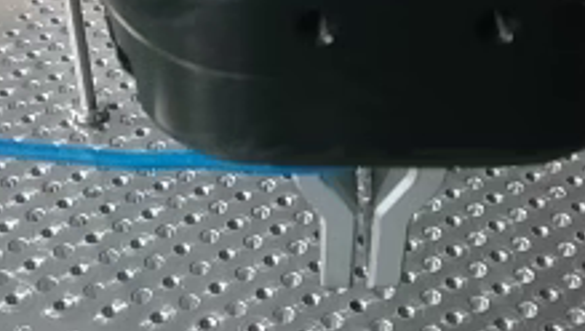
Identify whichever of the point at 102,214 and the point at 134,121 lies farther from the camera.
The point at 134,121

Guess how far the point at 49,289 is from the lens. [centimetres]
33.9 cm

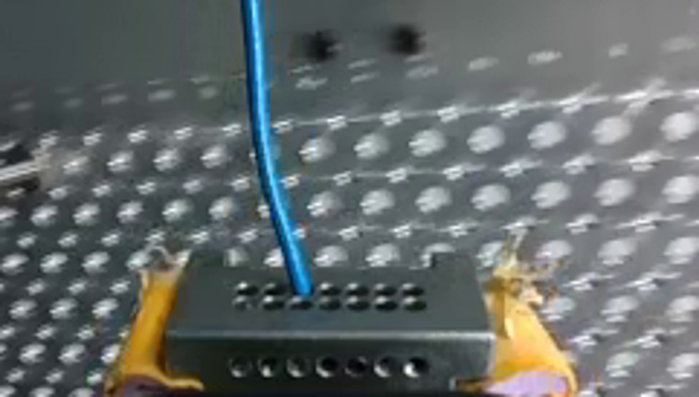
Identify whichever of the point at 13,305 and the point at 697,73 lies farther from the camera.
The point at 13,305

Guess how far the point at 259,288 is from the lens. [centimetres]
12.1 cm

